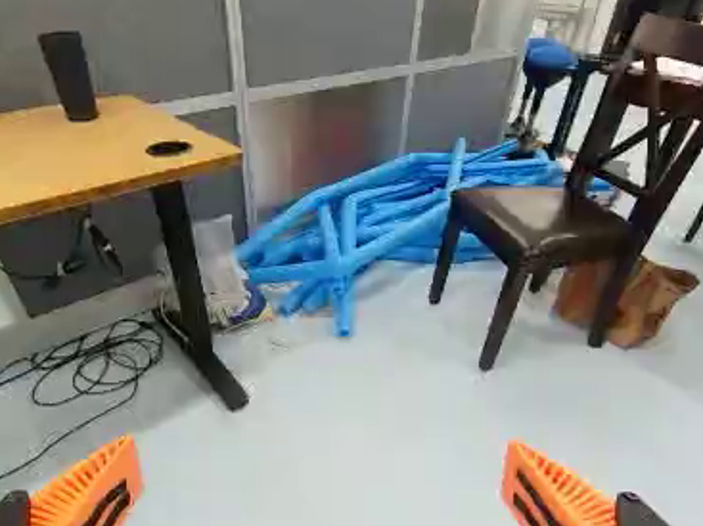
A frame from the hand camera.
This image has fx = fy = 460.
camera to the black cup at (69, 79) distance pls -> About 1.04 meters.
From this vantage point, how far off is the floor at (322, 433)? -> About 1.20 meters.
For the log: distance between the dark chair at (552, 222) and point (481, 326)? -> About 0.44 meters.
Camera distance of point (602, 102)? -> About 1.59 meters.
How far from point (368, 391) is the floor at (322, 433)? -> About 0.22 meters.
